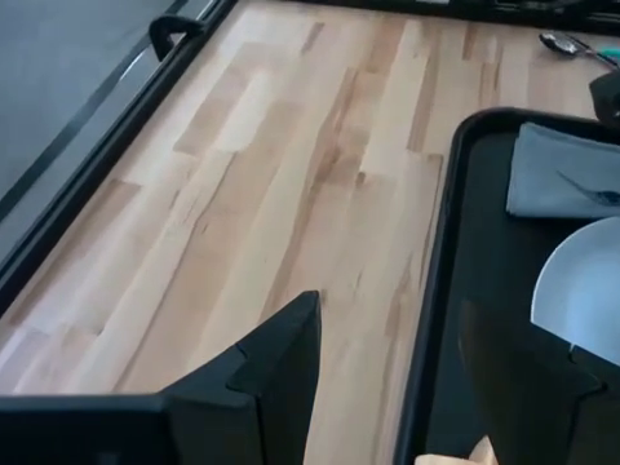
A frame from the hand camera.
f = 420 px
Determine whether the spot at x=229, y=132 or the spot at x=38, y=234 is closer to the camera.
the spot at x=38, y=234
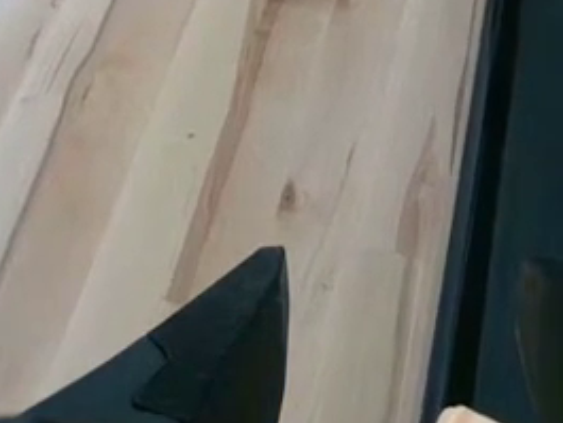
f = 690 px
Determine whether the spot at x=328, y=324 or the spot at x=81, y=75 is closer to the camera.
the spot at x=328, y=324
